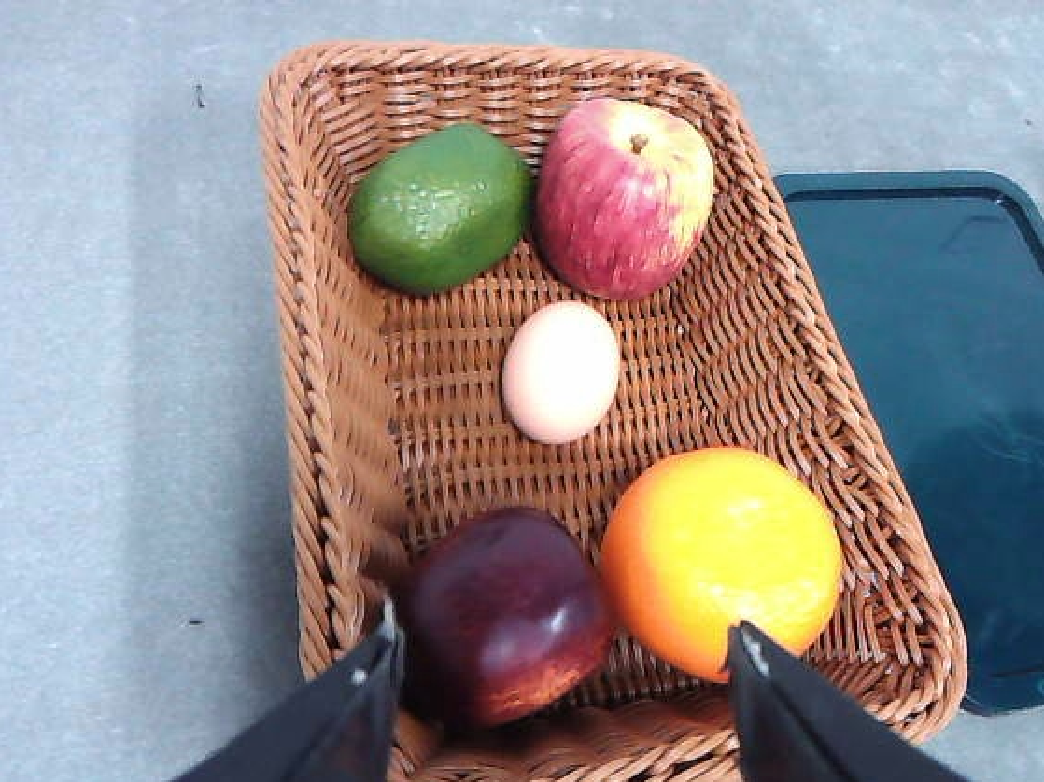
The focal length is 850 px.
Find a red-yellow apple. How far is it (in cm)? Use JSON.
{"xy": [626, 191], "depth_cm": 31.5}
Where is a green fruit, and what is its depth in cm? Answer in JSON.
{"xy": [439, 209], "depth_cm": 31.3}
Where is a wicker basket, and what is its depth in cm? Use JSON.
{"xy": [406, 446], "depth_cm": 31.9}
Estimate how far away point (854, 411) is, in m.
0.30
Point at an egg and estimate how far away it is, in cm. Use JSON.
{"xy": [563, 353], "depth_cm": 30.8}
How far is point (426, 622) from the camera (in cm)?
24.0
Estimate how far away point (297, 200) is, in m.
0.30
